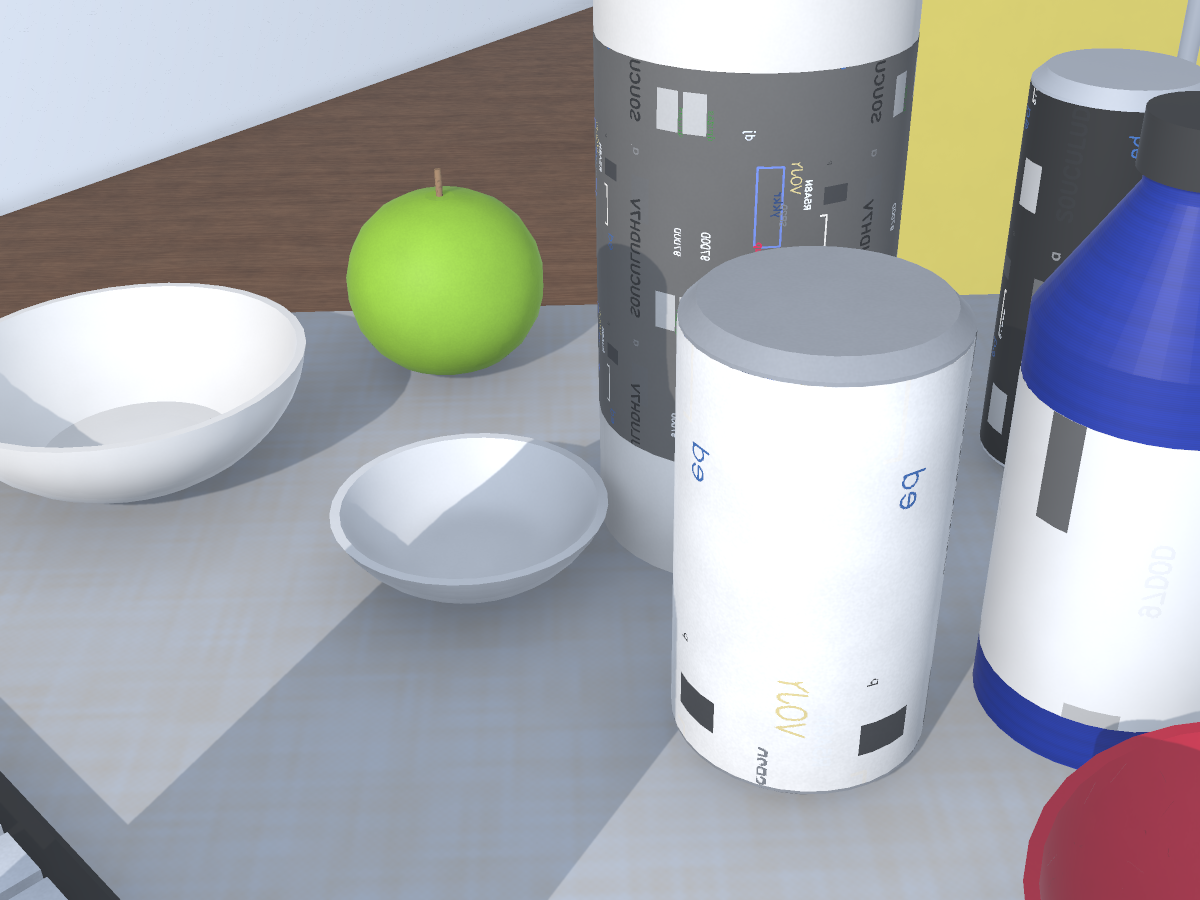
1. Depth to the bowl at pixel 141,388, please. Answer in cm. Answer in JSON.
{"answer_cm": 52.2}
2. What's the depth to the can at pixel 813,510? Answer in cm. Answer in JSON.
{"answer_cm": 30.2}
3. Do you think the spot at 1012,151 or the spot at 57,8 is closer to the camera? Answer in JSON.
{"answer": "spot at 1012,151"}
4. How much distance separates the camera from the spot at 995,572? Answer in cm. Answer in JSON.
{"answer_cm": 35.9}
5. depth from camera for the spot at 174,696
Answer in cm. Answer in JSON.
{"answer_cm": 38.4}
